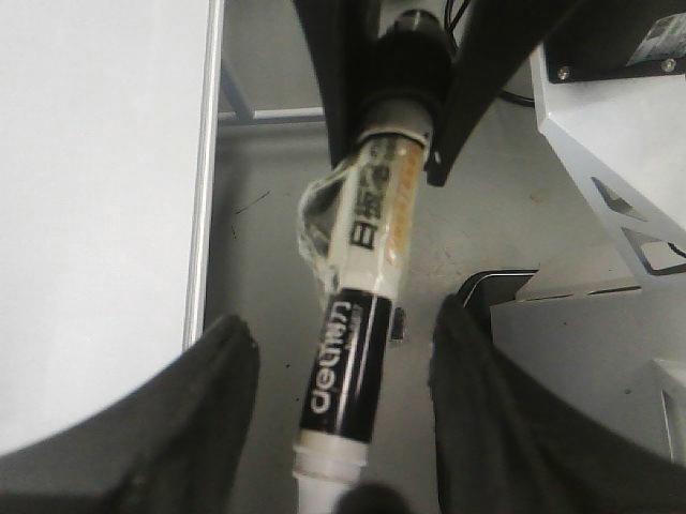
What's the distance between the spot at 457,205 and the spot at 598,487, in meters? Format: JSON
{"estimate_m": 1.126}
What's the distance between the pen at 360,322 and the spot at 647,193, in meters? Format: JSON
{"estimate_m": 0.365}
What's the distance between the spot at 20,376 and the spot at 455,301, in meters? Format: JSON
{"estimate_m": 0.309}
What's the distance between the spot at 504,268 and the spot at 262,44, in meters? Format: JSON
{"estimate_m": 0.773}
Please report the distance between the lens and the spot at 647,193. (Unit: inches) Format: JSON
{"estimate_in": 15.5}
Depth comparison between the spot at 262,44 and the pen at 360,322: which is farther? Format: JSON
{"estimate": "spot at 262,44"}
